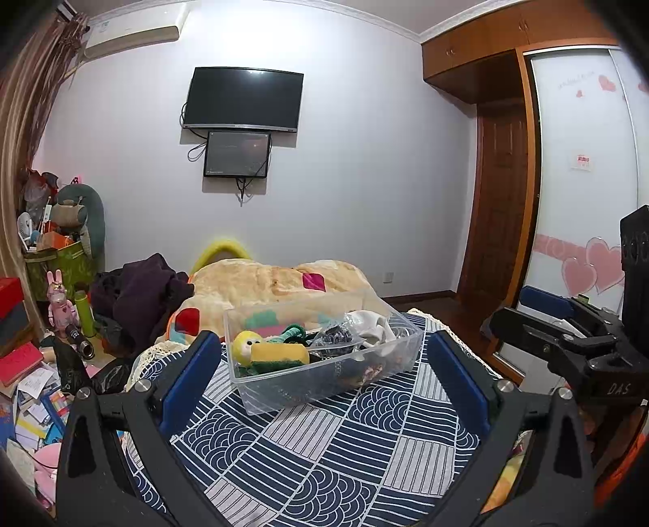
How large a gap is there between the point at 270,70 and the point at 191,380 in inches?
68.93

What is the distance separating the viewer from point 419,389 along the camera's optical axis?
305 mm

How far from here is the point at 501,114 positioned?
157.7cm

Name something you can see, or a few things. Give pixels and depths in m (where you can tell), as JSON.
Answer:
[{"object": "white cloth", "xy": [373, 326], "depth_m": 0.333}, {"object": "yellow-green sponge", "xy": [280, 356], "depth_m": 0.267}, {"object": "wardrobe", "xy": [576, 211]}, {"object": "clear plastic bin", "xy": [324, 379]}, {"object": "blue-and-white patterned cloth", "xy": [332, 454], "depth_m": 0.213}, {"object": "yellow plush toy", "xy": [243, 343], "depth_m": 0.307}]

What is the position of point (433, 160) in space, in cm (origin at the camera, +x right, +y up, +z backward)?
(94.9, 88.9, -191.3)

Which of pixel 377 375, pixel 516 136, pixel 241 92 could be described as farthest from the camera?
pixel 516 136

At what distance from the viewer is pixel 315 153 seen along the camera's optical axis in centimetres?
157.9

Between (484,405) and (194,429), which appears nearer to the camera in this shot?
(484,405)

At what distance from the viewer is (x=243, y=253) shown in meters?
1.59

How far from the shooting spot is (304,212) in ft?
5.49

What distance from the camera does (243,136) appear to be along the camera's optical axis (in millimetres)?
1323

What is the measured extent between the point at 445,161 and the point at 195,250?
2193 millimetres

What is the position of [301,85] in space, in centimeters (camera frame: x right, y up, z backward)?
(-15.9, 116.0, -133.6)

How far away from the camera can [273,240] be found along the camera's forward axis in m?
1.66

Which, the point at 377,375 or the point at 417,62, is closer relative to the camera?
the point at 377,375

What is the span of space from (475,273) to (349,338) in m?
2.30

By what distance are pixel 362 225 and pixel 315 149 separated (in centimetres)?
66.0

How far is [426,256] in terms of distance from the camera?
2170mm
